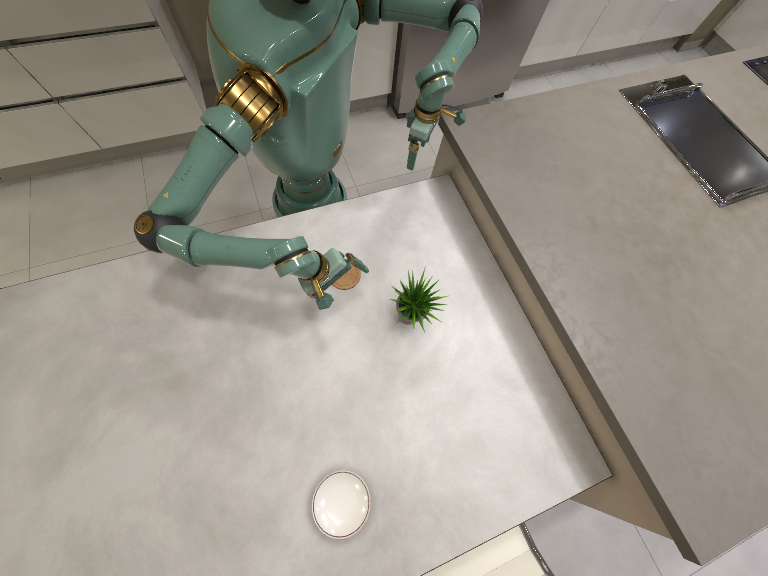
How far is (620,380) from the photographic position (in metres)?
0.738

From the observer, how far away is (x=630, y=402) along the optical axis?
2.366 feet

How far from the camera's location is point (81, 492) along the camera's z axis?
2.293 ft

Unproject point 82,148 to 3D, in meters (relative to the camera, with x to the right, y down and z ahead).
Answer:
(-1.691, -0.782, 1.791)

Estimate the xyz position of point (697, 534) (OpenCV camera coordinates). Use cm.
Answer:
(62.3, 49.0, 63.4)

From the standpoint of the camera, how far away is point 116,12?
4.432 ft

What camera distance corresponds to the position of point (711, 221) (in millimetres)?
935

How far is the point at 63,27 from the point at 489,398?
2.182 meters

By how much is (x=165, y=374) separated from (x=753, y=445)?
137.5 cm

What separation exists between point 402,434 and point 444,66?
0.861 m

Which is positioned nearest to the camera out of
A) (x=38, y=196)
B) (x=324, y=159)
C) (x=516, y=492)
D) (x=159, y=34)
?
(x=516, y=492)

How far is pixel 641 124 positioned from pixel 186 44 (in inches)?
99.72

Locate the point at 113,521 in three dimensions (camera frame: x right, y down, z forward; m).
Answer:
(-0.580, 0.501, 0.684)

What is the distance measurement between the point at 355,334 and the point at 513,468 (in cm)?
51.3

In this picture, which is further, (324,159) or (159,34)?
(159,34)

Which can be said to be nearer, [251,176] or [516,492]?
[516,492]

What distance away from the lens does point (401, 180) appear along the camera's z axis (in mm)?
2083

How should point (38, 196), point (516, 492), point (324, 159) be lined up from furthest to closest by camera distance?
point (38, 196) > point (324, 159) > point (516, 492)

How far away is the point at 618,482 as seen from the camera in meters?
0.784

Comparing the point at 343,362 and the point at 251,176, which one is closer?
the point at 343,362

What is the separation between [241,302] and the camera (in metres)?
0.883

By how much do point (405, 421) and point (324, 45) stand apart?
91.1cm

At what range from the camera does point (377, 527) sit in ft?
2.347
